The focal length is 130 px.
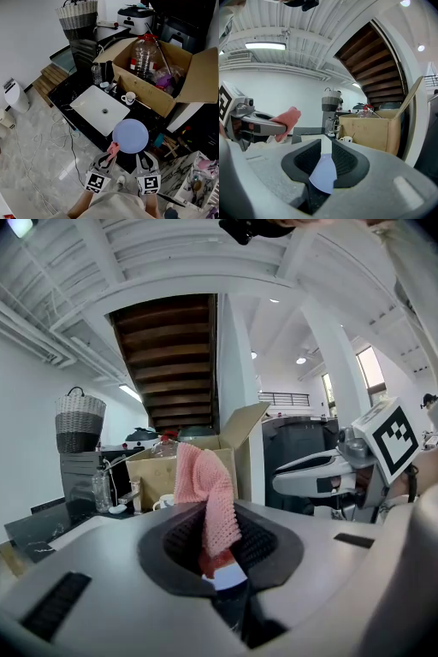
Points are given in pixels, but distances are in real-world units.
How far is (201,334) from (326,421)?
1.686 m

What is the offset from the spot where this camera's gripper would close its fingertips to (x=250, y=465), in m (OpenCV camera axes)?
(0.202, 0.126, 0.698)

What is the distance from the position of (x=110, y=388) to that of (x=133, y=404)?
95.6 centimetres

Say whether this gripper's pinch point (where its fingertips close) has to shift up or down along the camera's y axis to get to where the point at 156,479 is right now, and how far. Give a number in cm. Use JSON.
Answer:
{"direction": "down", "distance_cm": 13.9}

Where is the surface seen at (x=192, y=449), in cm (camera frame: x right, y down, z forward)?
(-2.5, 1.1, 12.2)

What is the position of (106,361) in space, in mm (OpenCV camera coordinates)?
(-1982, -1367, 1633)

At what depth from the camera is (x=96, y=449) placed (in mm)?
816

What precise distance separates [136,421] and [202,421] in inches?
94.66

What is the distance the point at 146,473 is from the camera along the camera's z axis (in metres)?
0.541

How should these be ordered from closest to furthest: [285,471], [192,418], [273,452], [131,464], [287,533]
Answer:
1. [287,533]
2. [285,471]
3. [131,464]
4. [273,452]
5. [192,418]

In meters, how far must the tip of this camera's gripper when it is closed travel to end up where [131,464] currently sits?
0.608

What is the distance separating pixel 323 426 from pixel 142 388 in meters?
2.540

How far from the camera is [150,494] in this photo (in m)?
0.545

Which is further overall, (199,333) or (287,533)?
(199,333)

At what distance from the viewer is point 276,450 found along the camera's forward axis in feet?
3.062

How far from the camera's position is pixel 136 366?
1.620 meters

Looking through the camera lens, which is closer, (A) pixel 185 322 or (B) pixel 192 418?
(A) pixel 185 322

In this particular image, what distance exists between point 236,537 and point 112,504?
27.83 inches

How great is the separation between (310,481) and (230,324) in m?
1.414

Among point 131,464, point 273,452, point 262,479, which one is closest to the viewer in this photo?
point 131,464

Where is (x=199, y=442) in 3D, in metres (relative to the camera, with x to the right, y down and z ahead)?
(-0.177, 0.042, 1.126)

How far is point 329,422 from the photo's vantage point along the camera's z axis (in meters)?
1.066

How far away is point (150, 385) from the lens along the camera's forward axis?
6.329 ft

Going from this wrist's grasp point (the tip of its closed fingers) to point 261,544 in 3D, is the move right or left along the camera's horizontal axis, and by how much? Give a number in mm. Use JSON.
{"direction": "right", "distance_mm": 22}

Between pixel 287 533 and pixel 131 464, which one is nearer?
pixel 287 533

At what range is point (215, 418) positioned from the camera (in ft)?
8.249

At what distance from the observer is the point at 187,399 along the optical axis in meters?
2.209
